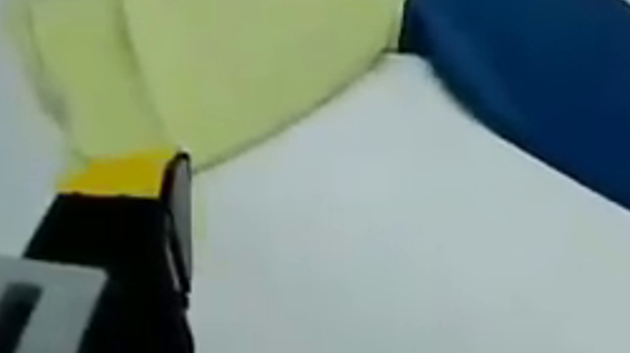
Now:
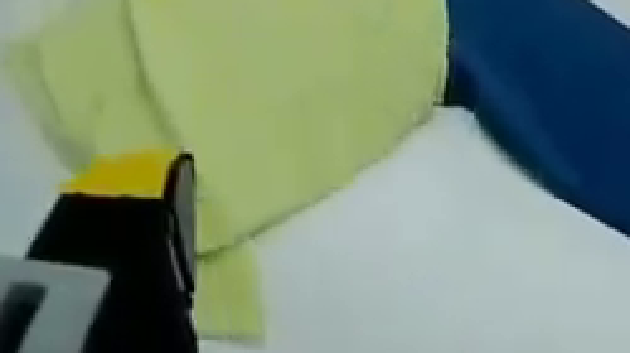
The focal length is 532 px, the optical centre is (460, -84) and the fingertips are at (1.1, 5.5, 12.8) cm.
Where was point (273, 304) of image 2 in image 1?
[219, 237]
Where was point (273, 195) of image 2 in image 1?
[231, 135]
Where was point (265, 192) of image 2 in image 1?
[225, 135]
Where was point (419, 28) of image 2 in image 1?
out of view
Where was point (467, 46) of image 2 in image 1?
out of view
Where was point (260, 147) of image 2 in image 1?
[226, 93]
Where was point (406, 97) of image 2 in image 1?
[368, 45]
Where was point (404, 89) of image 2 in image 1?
[367, 39]
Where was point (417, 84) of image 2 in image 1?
[379, 34]
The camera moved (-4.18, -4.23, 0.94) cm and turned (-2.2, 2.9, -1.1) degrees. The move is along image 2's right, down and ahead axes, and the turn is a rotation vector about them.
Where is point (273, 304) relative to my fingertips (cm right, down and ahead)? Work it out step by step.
In image 1: (219, 237)
Lens distortion: too large to triangulate
Depth by eye ≈ 19.7 cm
Right of the camera ≈ -9.1 cm
Down from the camera ≈ 18.9 cm
Offset = (right, down, depth) − fingertips = (-9.1, 18.9, 19.7) − (1.1, 5.5, 12.8) = (-10.2, 13.4, 6.9) cm
Would closing now pinch that exact spot? no
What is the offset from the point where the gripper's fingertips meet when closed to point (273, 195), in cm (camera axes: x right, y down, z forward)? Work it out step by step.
In image 1: (231, 135)
Lens distortion: too large to triangulate
Depth by eye ≈ 24.4 cm
Right of the camera ≈ -10.0 cm
Down from the camera ≈ 14.9 cm
Offset = (right, down, depth) − fingertips = (-10.0, 14.9, 24.4) − (1.1, 5.5, 12.8) = (-11.1, 9.4, 11.6) cm
Would closing now pinch that exact spot? no
